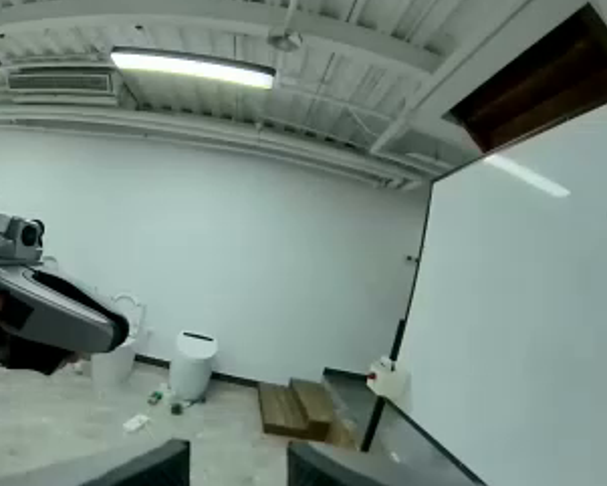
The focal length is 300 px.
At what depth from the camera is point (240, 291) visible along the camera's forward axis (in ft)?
10.278

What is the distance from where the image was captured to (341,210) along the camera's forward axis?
11.408 ft

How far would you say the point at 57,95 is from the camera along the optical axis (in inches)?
95.77

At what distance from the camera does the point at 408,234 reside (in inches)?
142.64

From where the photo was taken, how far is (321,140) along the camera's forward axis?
3.456m

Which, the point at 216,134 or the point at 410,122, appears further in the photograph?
the point at 216,134

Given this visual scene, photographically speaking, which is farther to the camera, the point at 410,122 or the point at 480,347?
the point at 410,122

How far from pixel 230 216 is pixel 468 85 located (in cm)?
240.2

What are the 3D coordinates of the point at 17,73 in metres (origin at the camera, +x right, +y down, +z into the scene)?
(-2.726, -1.875, 2.079)

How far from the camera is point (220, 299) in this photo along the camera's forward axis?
10.095 ft

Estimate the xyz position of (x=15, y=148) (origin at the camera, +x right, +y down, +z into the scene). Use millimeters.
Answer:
(-3479, -1359, 2726)

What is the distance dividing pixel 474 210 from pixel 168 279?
9.394ft

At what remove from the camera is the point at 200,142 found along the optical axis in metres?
3.124

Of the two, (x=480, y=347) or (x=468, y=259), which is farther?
(x=468, y=259)

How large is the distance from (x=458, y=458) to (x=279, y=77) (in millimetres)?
2778

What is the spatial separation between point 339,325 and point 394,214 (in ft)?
4.684

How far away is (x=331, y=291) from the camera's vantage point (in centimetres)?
334.8

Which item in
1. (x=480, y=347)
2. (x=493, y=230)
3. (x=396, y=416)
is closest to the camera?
(x=480, y=347)

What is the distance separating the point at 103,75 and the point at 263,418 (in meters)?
3.374

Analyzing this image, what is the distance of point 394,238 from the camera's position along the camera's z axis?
11.738ft

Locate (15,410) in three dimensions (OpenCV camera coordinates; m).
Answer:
(-1.829, 1.044, 1.208)

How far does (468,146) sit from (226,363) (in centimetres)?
314.1

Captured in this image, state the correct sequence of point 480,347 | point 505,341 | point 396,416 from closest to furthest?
point 505,341 → point 480,347 → point 396,416
